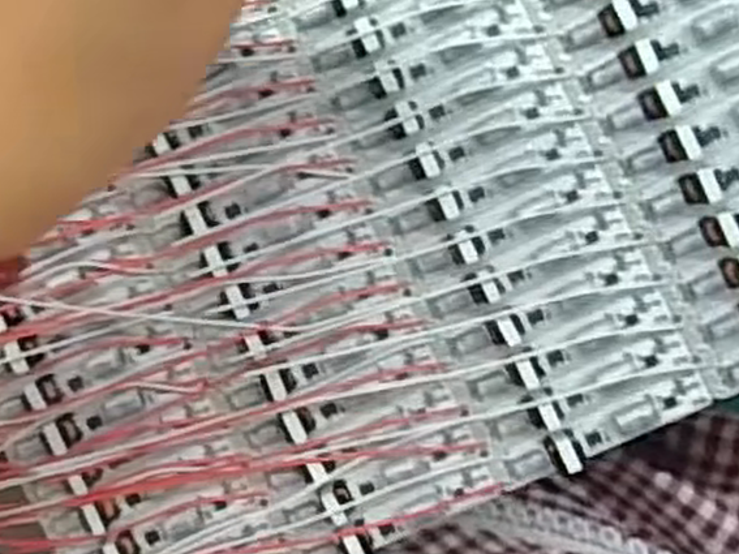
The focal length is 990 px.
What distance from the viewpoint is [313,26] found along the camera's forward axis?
1.073 ft

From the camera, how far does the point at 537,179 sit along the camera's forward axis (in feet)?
1.09

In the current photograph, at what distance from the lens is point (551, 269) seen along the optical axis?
0.34 m

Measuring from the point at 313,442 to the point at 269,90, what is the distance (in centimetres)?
12.0

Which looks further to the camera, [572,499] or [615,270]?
[572,499]

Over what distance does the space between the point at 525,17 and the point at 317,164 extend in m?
0.08

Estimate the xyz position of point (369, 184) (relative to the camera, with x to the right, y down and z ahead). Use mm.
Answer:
(-1, -31, 332)

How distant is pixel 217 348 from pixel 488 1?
0.15m

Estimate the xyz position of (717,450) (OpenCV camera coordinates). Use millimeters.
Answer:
(140, 70, 427)

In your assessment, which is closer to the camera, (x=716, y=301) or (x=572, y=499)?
(x=716, y=301)

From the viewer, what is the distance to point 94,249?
334mm

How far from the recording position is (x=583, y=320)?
1.112 ft

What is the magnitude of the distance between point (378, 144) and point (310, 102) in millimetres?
27

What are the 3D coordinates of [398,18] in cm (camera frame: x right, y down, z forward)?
(0.9, -8.5, 32.7)

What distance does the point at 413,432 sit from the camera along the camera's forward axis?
342 millimetres

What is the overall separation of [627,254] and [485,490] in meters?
0.09

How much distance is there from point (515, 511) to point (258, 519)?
0.13 m

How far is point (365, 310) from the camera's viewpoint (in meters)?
0.34

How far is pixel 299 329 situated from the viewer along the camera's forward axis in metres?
0.33

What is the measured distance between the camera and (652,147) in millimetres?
331
